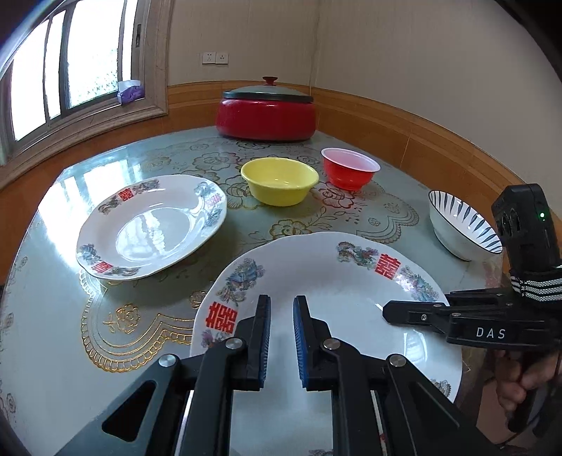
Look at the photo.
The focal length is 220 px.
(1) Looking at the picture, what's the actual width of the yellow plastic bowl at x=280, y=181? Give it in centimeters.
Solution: Looks like 9.9 cm.
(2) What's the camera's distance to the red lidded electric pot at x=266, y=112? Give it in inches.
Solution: The camera is 19.6 in from the red lidded electric pot at x=266, y=112.
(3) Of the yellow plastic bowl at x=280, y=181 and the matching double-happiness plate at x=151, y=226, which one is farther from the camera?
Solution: The yellow plastic bowl.
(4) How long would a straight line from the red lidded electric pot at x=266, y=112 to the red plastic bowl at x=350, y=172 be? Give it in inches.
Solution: About 12.5 in apart.
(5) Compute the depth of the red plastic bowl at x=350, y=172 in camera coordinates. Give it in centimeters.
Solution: Somewhere near 34.4 cm.
